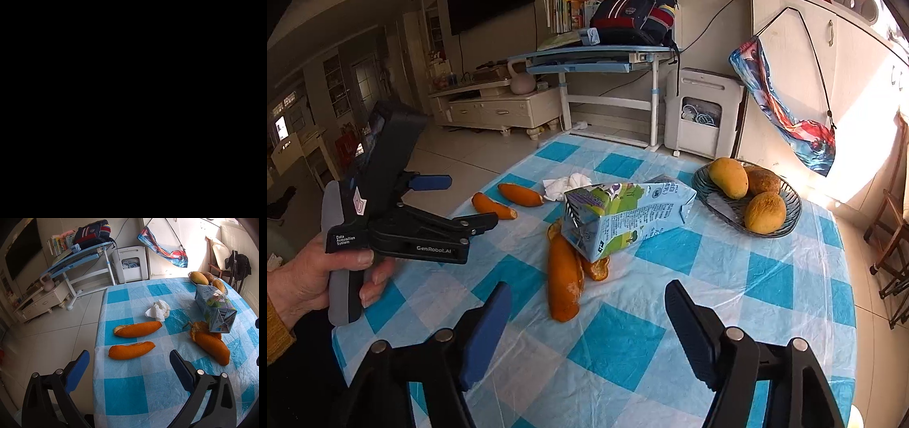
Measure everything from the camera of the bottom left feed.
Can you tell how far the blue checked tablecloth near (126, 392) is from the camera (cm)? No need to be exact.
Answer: 11 cm
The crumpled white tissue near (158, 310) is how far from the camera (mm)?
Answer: 171 mm
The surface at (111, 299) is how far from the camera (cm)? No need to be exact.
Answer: 25 cm
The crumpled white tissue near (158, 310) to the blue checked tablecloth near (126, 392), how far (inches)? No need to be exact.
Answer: 6 in
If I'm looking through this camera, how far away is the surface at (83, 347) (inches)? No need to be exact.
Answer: 27 in
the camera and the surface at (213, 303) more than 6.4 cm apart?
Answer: yes
